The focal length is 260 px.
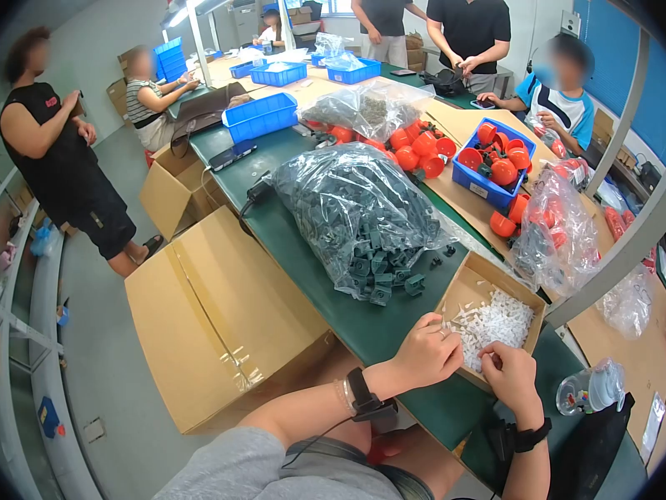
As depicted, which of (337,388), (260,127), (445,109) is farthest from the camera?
(445,109)

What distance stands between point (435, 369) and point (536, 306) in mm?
247

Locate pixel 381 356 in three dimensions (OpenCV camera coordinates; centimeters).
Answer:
(7.6, 16.7, 37.4)

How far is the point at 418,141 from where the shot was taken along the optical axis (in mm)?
538

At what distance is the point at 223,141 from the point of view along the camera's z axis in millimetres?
806

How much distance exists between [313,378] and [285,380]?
0.068m

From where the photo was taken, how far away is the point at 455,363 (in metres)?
0.298

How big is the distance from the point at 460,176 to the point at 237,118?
768 mm

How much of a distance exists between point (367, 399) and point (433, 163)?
0.543 meters

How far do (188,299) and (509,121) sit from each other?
127.0 cm

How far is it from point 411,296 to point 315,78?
119.1cm

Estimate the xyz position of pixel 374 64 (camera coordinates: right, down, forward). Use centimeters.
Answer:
(21.6, -94.6, 104.3)

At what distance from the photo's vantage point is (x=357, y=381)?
32.2cm

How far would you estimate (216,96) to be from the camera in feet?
2.849

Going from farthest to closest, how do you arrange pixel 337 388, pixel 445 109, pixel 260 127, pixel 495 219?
1. pixel 445 109
2. pixel 260 127
3. pixel 495 219
4. pixel 337 388

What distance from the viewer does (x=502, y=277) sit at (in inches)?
15.23

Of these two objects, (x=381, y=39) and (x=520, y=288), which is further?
(x=381, y=39)

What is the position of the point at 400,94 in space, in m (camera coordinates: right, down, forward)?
(0.184, -0.422, 0.584)

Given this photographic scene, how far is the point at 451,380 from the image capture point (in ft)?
1.004

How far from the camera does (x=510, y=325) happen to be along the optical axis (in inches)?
13.79

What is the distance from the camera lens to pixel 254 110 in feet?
2.680

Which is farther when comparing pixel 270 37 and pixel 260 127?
pixel 270 37

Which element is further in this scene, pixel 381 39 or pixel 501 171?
pixel 381 39
